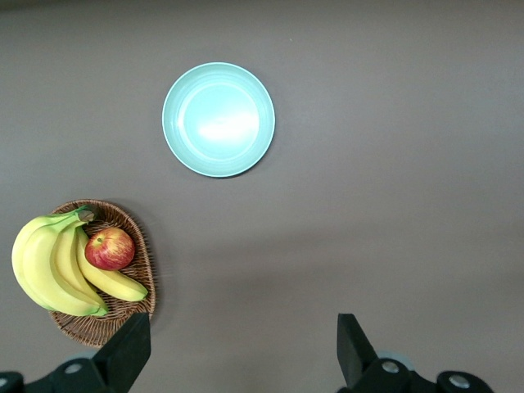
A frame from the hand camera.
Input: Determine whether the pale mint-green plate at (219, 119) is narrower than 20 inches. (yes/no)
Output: Yes
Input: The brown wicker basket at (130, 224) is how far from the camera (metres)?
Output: 0.565 metres
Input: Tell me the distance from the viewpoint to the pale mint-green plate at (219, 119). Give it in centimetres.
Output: 57.3 centimetres
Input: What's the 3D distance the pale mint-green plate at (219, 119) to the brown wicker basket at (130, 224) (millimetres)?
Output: 246 millimetres
